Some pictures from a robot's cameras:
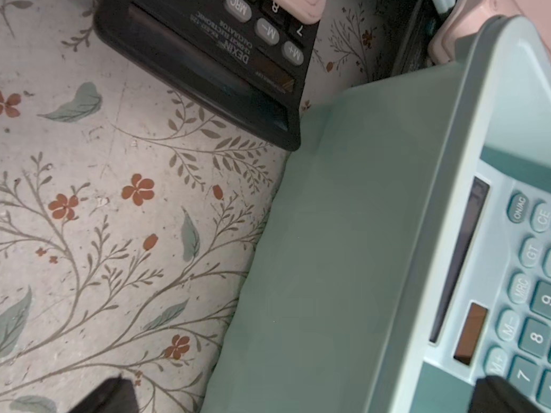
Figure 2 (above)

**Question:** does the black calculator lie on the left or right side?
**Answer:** left

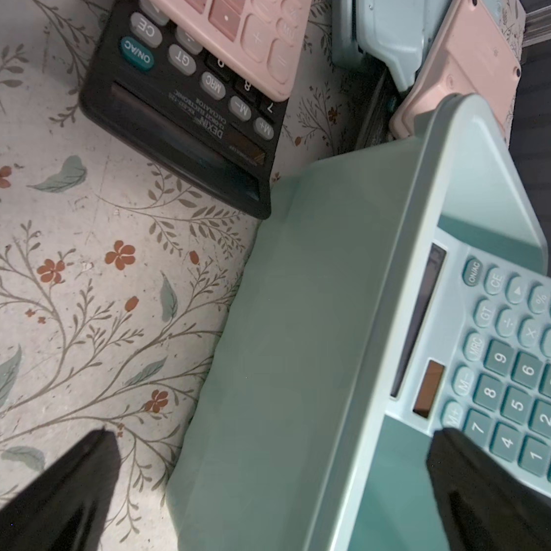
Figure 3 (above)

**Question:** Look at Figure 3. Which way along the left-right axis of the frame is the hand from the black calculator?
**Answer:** right

